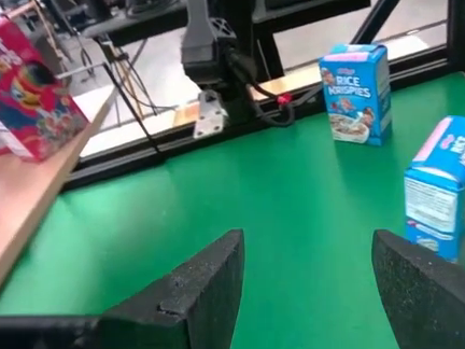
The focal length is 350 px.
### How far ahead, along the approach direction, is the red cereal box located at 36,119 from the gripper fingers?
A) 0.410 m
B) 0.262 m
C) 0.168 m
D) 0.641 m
B) 0.262 m

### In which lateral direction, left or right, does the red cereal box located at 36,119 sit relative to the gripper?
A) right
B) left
B) left

